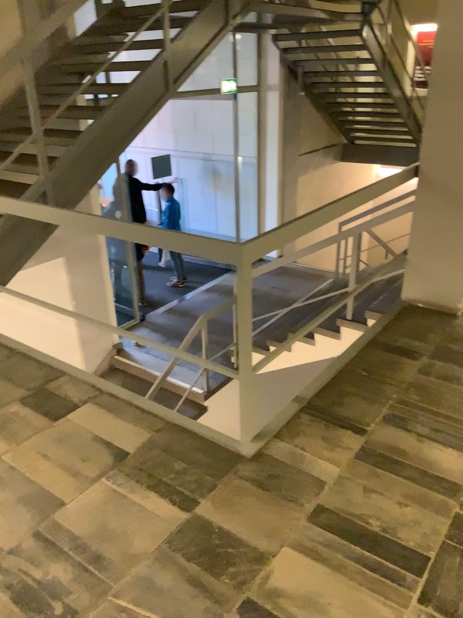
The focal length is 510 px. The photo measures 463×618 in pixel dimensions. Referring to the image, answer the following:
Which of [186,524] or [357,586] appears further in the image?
[186,524]

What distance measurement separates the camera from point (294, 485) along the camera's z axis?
197cm

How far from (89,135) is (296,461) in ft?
9.24

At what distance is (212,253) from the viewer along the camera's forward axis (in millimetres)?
1956

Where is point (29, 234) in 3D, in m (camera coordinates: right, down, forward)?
(-1.32, -0.44, 3.35)

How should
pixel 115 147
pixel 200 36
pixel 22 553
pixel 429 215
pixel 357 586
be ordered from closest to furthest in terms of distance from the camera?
1. pixel 357 586
2. pixel 22 553
3. pixel 429 215
4. pixel 115 147
5. pixel 200 36

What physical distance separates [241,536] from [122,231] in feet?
4.34

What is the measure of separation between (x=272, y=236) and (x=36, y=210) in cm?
114

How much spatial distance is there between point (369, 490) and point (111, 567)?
37.9 inches

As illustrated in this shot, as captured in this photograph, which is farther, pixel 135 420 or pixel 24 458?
pixel 135 420

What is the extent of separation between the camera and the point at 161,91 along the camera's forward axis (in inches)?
164

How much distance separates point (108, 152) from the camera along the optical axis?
3824mm

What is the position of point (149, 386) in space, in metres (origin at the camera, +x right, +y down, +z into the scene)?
(-0.39, 0.40, 2.47)

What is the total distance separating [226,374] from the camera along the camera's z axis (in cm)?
221

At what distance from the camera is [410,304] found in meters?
3.39

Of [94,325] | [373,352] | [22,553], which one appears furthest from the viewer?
[373,352]

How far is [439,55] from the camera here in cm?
284

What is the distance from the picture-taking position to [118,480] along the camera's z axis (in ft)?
6.61

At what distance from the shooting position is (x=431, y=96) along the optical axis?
2926mm

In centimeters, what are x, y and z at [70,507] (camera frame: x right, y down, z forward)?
(-60, 76, 190)

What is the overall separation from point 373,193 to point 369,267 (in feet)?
1.56

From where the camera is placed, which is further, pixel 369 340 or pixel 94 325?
pixel 369 340

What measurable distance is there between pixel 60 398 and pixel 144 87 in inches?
105
